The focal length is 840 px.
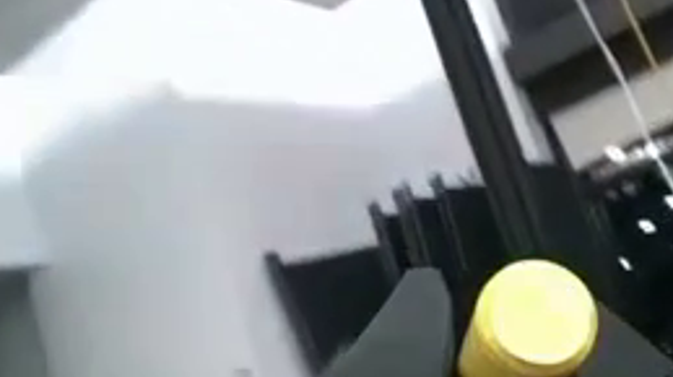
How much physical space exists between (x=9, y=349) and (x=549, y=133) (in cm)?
296.9

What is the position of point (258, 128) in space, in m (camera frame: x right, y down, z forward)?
(-0.351, -0.279, 3.935)

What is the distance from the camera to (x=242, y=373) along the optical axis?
348.8cm

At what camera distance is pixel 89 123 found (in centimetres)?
430.4

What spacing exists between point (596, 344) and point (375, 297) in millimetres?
3610

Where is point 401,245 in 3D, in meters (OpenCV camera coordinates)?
(0.277, 0.234, 3.487)

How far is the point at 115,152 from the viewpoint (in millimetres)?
4151

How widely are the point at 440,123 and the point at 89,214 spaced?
177.0 cm

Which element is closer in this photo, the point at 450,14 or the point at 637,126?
the point at 450,14

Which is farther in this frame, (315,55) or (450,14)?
(315,55)

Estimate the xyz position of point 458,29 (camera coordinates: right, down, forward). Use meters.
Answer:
(0.119, -0.152, 0.798)

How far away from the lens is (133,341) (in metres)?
3.909

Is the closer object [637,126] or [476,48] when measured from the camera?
[476,48]

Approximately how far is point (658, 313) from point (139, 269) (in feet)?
8.120

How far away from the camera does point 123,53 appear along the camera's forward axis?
13.849ft

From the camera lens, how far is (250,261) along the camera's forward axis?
12.131 ft

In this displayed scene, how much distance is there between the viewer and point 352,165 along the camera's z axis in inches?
152.97

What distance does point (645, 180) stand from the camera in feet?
13.665

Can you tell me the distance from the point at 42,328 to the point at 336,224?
5.459ft

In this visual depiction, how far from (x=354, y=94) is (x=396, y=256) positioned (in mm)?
914

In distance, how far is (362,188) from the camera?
3.841 m
